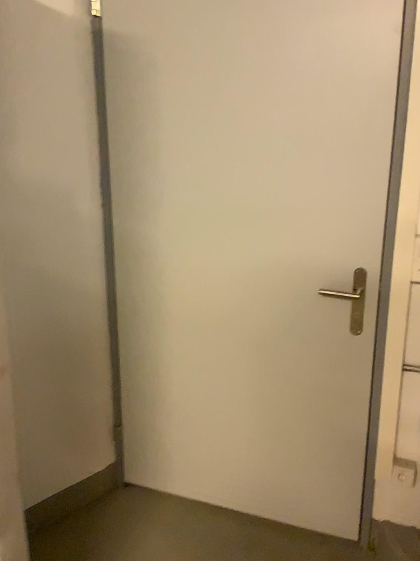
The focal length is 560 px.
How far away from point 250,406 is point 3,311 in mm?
949

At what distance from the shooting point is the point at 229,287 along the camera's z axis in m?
2.01

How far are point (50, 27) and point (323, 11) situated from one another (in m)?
0.87

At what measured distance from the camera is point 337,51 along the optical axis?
1.68 meters

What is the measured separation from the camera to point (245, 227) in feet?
6.34

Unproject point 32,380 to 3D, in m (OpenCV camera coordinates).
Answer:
(-0.64, 0.36, 2.03)

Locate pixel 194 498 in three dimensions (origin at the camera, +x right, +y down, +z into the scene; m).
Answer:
(-0.06, 0.90, 2.32)

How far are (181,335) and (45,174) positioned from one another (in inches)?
30.1

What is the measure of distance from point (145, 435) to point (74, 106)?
1.32 m

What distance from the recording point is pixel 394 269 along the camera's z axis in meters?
1.75

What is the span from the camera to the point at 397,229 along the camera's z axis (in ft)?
5.63

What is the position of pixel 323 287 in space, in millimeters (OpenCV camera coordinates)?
(383, 25, 1889)

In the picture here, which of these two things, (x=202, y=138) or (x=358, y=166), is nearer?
(x=358, y=166)

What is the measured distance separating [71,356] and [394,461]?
4.06 feet

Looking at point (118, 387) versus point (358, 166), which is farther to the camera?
point (118, 387)

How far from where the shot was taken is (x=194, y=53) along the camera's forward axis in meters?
1.84

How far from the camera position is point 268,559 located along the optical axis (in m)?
2.03

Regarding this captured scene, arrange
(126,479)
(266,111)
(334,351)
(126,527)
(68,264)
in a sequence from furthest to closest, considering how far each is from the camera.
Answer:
(126,479) → (126,527) → (68,264) → (334,351) → (266,111)

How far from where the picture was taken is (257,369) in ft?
6.75

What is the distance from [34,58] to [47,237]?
0.59 meters

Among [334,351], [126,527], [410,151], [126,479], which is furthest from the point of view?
[126,479]

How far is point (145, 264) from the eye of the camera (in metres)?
2.12

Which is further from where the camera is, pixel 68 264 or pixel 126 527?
pixel 126 527
